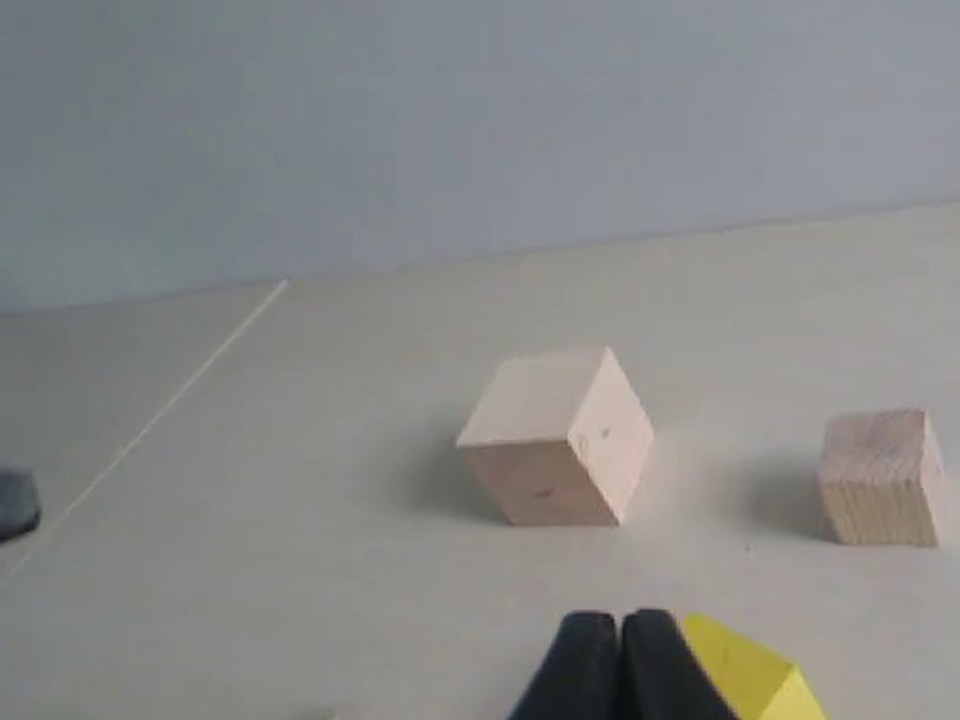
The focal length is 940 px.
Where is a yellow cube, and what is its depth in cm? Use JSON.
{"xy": [764, 686], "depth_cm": 37.7}
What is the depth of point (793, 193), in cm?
73.4
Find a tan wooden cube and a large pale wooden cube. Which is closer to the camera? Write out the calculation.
Tan wooden cube: pixel (882, 467), depth ≈ 45.2 cm
Large pale wooden cube: pixel (557, 437), depth ≈ 51.1 cm
Comparison: 45.2 < 51.1
Closer to the camera: tan wooden cube
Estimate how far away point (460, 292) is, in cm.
87.7
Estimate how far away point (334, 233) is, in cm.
100.6
